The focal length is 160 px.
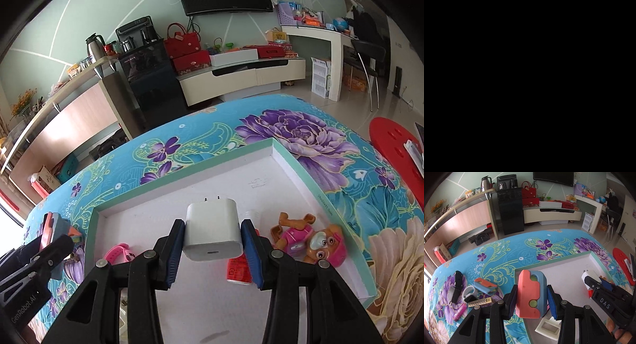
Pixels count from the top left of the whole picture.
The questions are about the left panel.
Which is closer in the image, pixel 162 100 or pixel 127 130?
pixel 127 130

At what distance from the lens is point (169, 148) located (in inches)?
11.39

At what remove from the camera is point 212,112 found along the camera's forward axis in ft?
1.09

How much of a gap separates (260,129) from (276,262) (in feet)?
0.79

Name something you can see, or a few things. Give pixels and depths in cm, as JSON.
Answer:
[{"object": "red tube", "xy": [238, 270], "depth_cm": 12.2}, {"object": "white tray", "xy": [185, 174], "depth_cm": 21.1}, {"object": "pink watch", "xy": [118, 252], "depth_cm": 17.2}, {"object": "white charger", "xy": [214, 233], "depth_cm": 10.2}]

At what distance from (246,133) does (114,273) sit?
0.872 ft

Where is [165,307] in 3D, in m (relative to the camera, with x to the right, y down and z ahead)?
(-0.047, 0.129, 0.126)

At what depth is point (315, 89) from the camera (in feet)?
3.94

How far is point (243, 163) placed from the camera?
0.22 meters

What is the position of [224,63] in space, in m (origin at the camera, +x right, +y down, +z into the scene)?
(0.106, -0.959, 1.058)

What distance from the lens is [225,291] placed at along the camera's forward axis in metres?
0.13

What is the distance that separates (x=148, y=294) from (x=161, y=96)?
1.23 metres

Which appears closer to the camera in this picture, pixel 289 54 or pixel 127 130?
pixel 127 130

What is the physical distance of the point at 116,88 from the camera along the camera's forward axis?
814mm

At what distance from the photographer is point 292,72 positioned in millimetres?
1195

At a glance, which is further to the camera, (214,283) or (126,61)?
(126,61)

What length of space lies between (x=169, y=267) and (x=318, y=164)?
219 millimetres

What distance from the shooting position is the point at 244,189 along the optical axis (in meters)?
0.20
